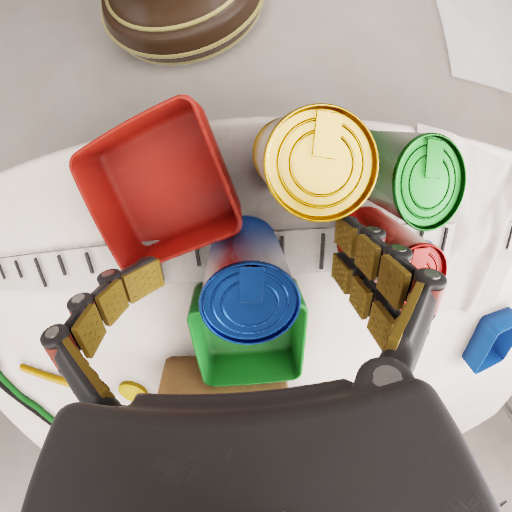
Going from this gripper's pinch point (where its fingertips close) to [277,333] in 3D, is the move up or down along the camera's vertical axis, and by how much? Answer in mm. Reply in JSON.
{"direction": "down", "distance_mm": 51}

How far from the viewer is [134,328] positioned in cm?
26.8

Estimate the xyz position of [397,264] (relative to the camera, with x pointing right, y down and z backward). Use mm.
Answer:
(60, 4, -102)

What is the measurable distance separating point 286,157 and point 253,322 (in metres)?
0.101

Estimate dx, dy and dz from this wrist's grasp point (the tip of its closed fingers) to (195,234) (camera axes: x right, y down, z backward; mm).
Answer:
(-35, -16, -33)

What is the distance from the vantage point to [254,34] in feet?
2.229

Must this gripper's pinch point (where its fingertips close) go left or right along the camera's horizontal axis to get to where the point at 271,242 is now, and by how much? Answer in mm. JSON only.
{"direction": "right", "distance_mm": 23}

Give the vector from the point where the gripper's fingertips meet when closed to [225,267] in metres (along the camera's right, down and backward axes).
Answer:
(-0.004, 0.007, 0.025)

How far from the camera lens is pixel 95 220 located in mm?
164

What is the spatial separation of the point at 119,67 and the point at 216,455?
106.8 cm

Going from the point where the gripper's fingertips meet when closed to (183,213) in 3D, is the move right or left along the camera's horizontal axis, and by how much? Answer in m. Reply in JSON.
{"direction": "left", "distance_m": 0.049}

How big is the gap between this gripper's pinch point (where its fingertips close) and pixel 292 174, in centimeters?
6.6

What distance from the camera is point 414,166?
0.417 ft

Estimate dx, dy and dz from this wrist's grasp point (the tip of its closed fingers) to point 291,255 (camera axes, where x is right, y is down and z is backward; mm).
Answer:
(44, 0, -69)

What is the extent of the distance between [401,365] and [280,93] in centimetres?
93.4

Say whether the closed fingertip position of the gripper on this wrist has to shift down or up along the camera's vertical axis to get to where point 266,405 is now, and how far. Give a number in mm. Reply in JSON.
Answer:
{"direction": "down", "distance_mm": 32}

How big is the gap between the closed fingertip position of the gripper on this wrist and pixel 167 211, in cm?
8.5

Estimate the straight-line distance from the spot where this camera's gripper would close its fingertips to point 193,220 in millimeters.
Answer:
71

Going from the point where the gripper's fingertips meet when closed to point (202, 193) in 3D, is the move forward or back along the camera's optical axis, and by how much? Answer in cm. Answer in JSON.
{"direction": "forward", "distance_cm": 4.1}

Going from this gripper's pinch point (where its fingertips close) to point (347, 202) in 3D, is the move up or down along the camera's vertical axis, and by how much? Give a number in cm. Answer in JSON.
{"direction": "up", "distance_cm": 2.8}
